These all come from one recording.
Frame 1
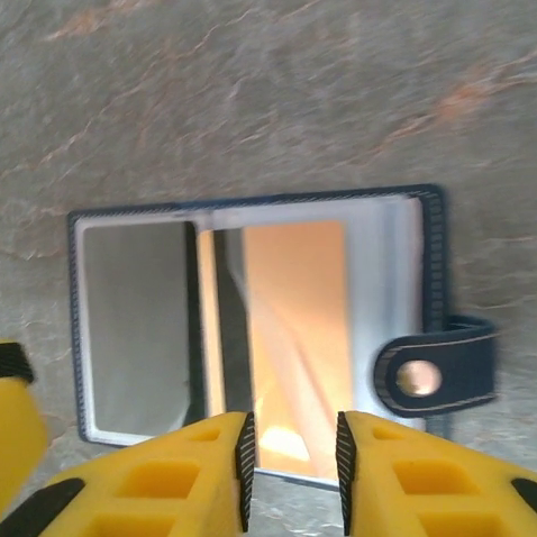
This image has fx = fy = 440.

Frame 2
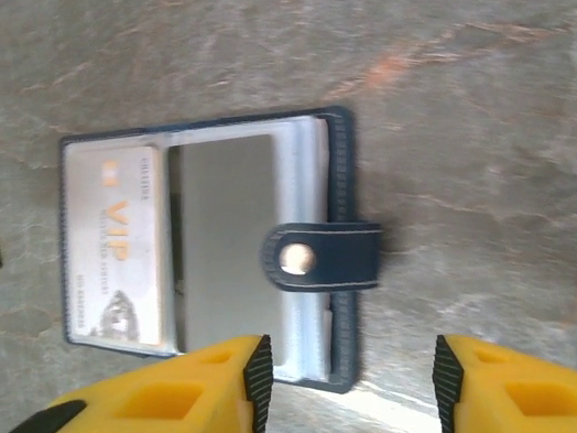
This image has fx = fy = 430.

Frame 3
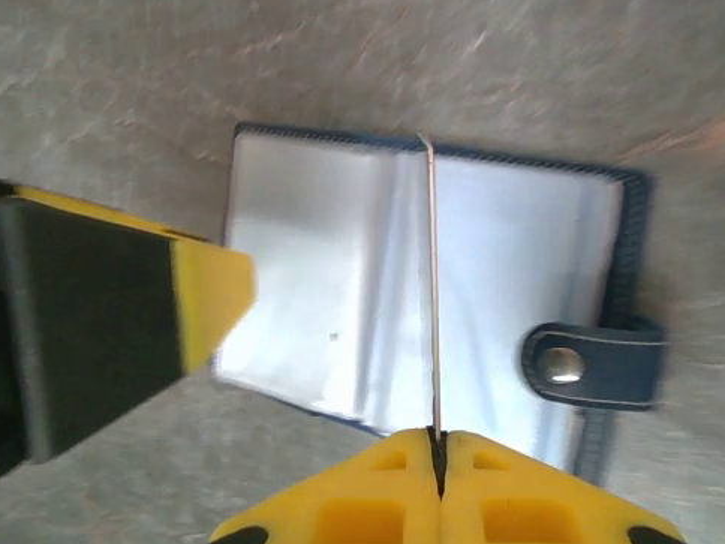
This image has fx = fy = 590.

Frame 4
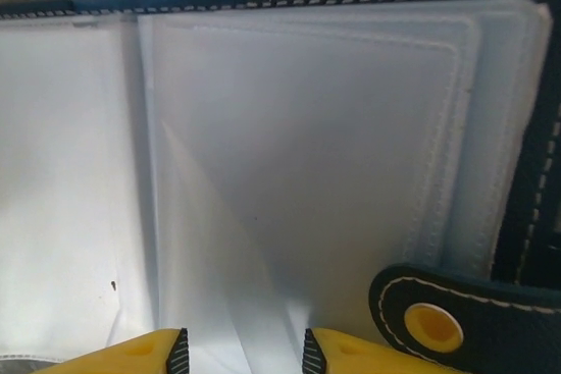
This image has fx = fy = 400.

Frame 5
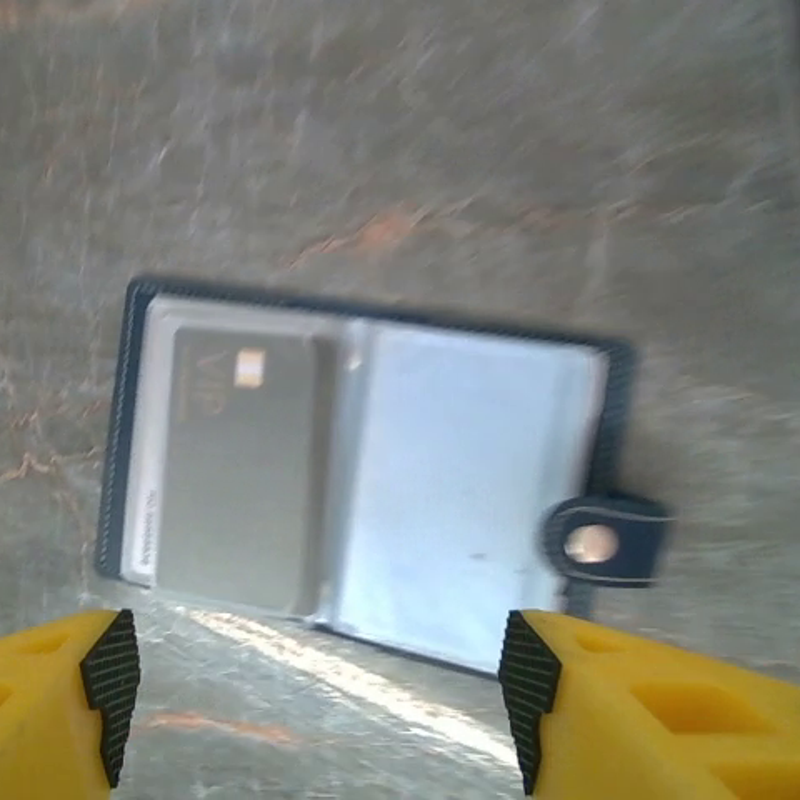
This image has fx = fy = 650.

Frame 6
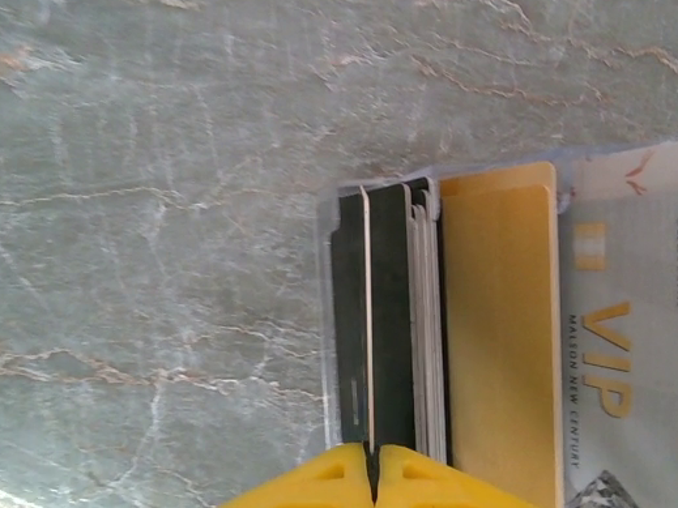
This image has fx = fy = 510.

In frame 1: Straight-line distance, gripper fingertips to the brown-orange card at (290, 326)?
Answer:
It's 5.9 centimeters.
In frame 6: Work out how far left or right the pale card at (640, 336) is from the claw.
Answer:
Something like 5.6 centimeters to the right.
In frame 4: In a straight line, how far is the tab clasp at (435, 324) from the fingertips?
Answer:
4.2 centimeters, roughly.
